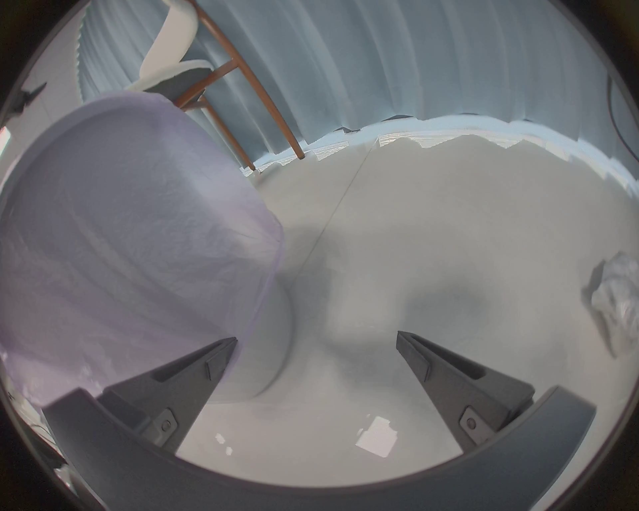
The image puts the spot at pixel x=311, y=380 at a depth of 5.9 in.
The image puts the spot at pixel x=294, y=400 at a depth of 5.6 in.
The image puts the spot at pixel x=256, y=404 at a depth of 5.9 in.
